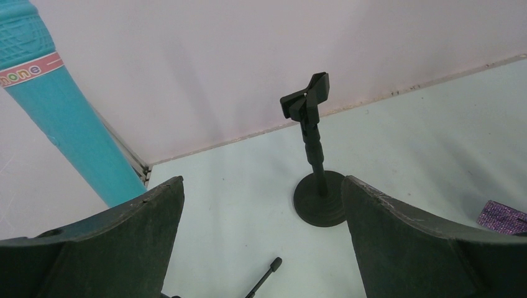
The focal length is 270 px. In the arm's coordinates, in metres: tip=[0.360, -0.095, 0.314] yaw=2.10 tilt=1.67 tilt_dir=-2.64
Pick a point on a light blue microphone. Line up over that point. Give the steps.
Light blue microphone: at (68, 136)
Spot straight below the gripper: below the picture
Offset right in the picture ≈ -0.125 m
Offset up in the picture ≈ 0.040 m
Picture right, in the arm's axes = (cos(yaw), sin(yaw)) = (cos(2.10), sin(2.10)) = (-0.505, 0.863)
Picture up, in the arm's axes = (-sin(yaw), cos(yaw)) = (-0.863, -0.505)
Move = offset right × picture right + offset up × picture up = -0.125 × (-0.505, 0.863) + 0.040 × (-0.863, -0.505) = (0.029, -0.128) m
Target = tip + move = (0.360, -0.095) + (0.029, -0.128) = (0.389, -0.223) m
Distance to move = √(0.029² + (-0.128)²) = 0.131 m
Lined up already (within 0.02 m)? 0.131 ≥ 0.02, so no
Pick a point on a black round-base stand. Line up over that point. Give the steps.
Black round-base stand: at (316, 167)
Spot straight below the gripper: below the picture
Offset right in the picture ≈ 0.025 m
Offset up in the picture ≈ 0.179 m
Picture right, in the arm's axes = (cos(yaw), sin(yaw)) = (cos(2.10), sin(2.10)) = (-0.505, 0.863)
Picture up, in the arm's axes = (-sin(yaw), cos(yaw)) = (-0.863, -0.505)
Move = offset right × picture right + offset up × picture up = 0.025 × (-0.505, 0.863) + 0.179 × (-0.863, -0.505) = (-0.167, -0.069) m
Target = tip + move = (0.360, -0.095) + (-0.167, -0.069) = (0.193, -0.164) m
Distance to move = √((-0.167)² + (-0.069)²) = 0.181 m
Lined up already (within 0.02 m)? 0.181 ≥ 0.02, so no
